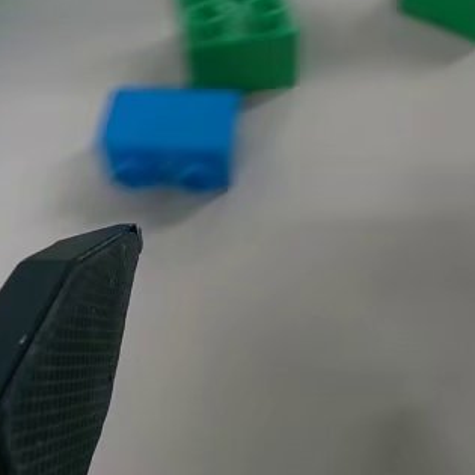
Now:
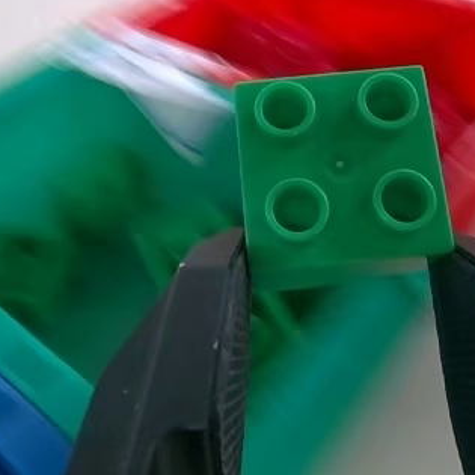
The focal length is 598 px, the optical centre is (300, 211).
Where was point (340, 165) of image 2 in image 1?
out of view
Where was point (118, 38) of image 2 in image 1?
out of view
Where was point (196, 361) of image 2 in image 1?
on the gripper
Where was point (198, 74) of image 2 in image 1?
out of view
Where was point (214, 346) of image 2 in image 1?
on the gripper
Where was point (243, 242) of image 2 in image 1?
on the gripper
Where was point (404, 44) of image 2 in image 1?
out of view
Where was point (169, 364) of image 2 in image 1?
on the gripper
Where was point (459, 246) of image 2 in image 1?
on the gripper
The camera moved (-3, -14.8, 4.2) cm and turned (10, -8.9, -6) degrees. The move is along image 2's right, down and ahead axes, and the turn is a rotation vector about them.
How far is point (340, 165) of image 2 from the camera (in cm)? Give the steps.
Same point in image 1: out of view, so can't triangulate
Estimated depth ≈ 9.7 cm
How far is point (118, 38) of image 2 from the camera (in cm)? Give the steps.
Same point in image 1: out of view, so can't triangulate
Estimated depth ≈ 25.0 cm
